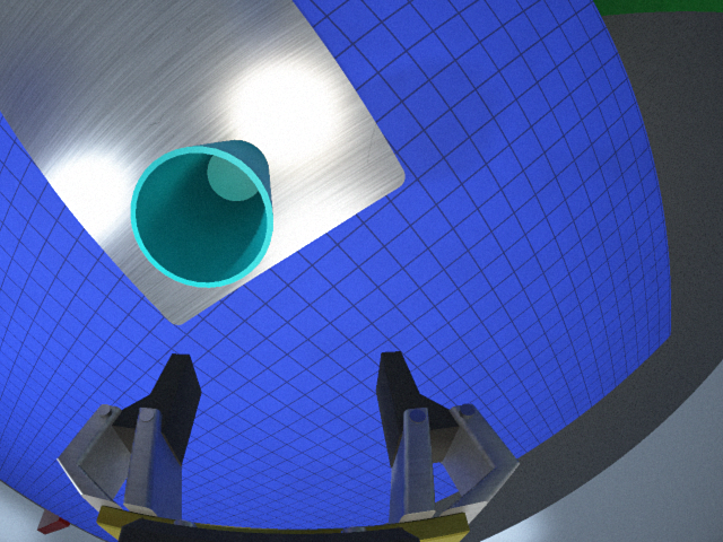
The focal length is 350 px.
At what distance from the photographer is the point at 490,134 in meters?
0.269

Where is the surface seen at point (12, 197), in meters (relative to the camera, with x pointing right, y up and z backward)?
(-0.325, 0.072, -0.211)

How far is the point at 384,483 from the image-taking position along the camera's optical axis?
501 mm

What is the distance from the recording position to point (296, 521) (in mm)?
543

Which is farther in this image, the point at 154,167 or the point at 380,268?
the point at 380,268

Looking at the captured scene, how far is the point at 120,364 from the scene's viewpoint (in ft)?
1.042

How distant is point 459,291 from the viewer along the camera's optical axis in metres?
0.337

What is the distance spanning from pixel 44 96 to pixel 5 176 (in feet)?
0.311

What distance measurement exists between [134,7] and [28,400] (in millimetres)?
530

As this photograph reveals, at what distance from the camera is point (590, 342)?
16.52 inches

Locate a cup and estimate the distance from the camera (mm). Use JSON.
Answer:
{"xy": [205, 212], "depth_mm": 221}

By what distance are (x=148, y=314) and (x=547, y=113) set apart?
0.414 metres

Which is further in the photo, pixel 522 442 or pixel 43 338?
pixel 522 442

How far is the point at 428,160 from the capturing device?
0.892 feet

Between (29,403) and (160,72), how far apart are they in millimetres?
504

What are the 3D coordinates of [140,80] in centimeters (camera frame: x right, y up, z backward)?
(-16.0, 14.4, -20.0)

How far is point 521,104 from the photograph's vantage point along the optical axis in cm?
25.9
